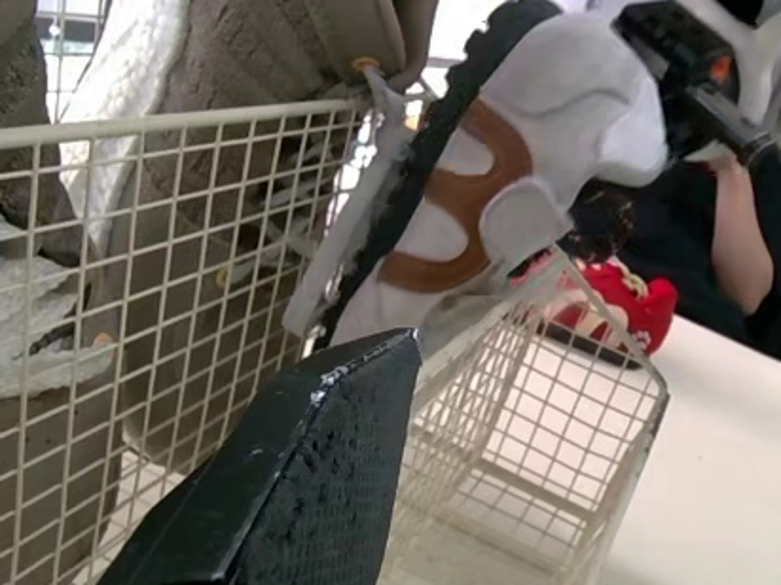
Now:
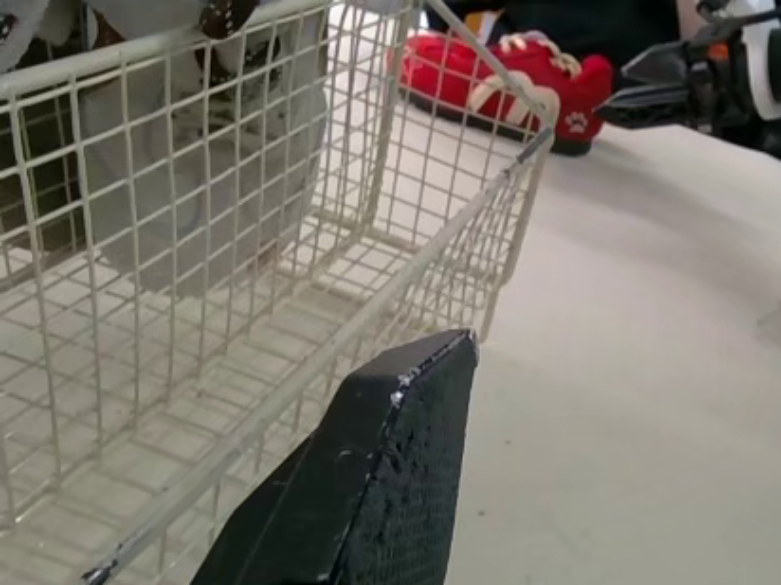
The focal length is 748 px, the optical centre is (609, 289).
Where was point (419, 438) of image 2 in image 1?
on the gripper
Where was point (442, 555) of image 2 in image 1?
on the gripper
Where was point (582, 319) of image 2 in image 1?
[655, 550]
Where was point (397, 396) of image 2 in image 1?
on the gripper
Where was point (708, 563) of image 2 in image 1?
out of view
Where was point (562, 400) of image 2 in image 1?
out of view
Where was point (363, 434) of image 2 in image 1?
on the gripper
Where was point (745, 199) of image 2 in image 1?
out of view
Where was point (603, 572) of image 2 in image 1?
out of view
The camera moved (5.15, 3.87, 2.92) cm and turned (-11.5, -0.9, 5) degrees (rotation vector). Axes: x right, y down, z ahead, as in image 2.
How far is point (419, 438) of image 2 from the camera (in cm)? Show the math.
Same point in image 1: it moves with the camera, so can't triangulate
Estimated depth ≈ 7.7 cm
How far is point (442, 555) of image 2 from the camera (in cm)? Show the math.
Same point in image 1: it moves with the camera, so can't triangulate
Estimated depth ≈ 8.4 cm
